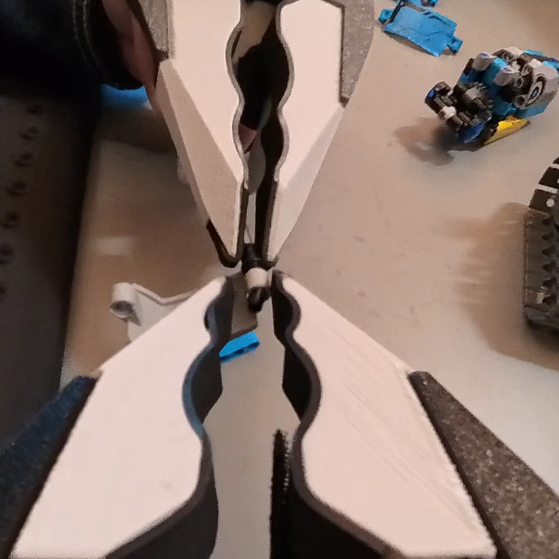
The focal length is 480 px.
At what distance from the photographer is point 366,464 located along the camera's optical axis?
2.91 inches

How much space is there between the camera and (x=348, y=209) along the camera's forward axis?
28.8 cm

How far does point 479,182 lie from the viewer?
317 mm

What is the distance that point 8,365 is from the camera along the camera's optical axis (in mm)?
181

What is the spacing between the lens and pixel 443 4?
46.3 cm

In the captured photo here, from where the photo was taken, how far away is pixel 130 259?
24.5 centimetres

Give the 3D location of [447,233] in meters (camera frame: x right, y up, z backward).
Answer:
(0.096, 0.024, -0.286)

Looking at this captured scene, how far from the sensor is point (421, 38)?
1.336 feet

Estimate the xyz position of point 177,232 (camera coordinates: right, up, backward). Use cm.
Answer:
(-5.5, 2.3, -26.0)

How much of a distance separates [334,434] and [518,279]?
0.228 meters

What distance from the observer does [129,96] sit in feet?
1.076

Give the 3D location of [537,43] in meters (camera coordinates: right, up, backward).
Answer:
(0.216, 0.194, -0.439)

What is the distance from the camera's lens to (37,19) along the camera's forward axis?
0.270 m
